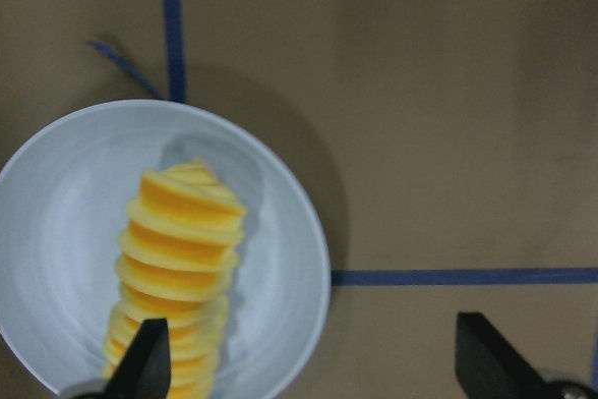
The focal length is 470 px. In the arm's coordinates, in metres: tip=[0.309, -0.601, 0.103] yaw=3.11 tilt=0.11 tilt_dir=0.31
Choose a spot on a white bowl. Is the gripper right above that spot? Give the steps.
White bowl: pixel (52, 223)
Spot straight below the gripper: (314, 240)
Error right in the picture ≈ -0.155 m
Error up in the picture ≈ 0.002 m
Picture right, in the arm's axes = (cos(yaw), sin(yaw)) = (cos(3.11), sin(3.11)) = (-1.000, 0.032)
Picture up, in the arm's axes = (-sin(yaw), cos(yaw)) = (-0.032, -1.000)
Move = error right × picture right + error up × picture up = -0.155 × (-1.000, 0.032) + 0.002 × (-0.032, -1.000) = (0.155, -0.007) m
Target = tip + move = (0.309, -0.601) + (0.155, -0.007) = (0.464, -0.608) m
Length of the move = √(0.155² + (-0.007)²) = 0.155 m
Lined up (within 0.02 m)? 0.155 ≥ 0.02, so no
